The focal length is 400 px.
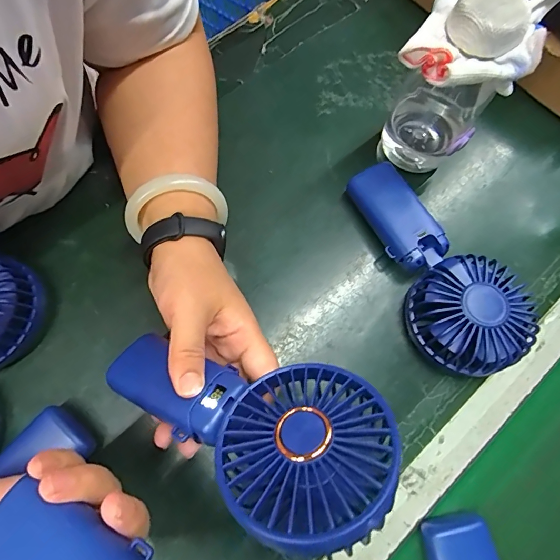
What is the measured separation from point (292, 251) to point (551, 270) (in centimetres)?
21.9

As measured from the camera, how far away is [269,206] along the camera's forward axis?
354 millimetres

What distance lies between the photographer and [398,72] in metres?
0.388

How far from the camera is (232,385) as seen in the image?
24.0 cm

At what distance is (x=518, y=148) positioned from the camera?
0.378 metres

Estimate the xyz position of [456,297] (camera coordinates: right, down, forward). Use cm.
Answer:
(12.6, 1.2, 28.6)

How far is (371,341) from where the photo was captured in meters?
0.325

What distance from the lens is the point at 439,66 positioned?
24.1cm

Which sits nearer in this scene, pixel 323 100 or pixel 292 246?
pixel 292 246

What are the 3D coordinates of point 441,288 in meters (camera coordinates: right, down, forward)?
(0.119, 0.006, 0.293)

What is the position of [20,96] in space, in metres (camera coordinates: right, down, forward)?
(-0.137, -0.097, 0.204)

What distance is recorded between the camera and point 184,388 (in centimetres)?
22.8

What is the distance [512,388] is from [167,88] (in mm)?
357

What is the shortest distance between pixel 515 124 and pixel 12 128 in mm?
421

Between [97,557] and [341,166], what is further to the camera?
[341,166]

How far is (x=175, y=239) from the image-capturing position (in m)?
0.267

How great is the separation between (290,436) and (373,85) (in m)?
0.340

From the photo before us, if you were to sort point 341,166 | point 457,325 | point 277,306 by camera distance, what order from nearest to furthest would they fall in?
point 457,325 < point 277,306 < point 341,166

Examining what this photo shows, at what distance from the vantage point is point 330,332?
0.323 meters

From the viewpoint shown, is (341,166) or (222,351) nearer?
(222,351)

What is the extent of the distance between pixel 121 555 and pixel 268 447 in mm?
75

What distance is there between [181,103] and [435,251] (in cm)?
23.1

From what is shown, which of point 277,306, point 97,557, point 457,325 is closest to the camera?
point 97,557
